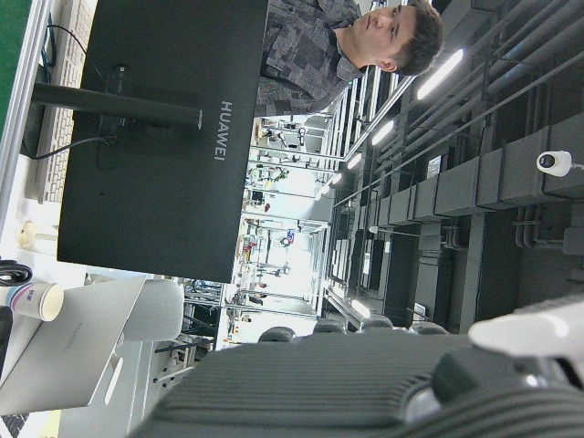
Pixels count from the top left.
[INFO] less depth (the surface at (306, 26) vs the surface at (156, 409)): the surface at (156, 409)
[INFO] less depth (the surface at (504, 391) vs the surface at (394, 55)): the surface at (504, 391)
[INFO] less depth (the surface at (384, 32) vs the surface at (491, 377)): the surface at (491, 377)
[INFO] the surface at (159, 263) observed depth: 29.9 in
[INFO] line length the surface at (384, 32) to the surface at (159, 263): 32.0 in
[INFO] Euclidean the surface at (306, 26)–the surface at (394, 55): 10.2 in
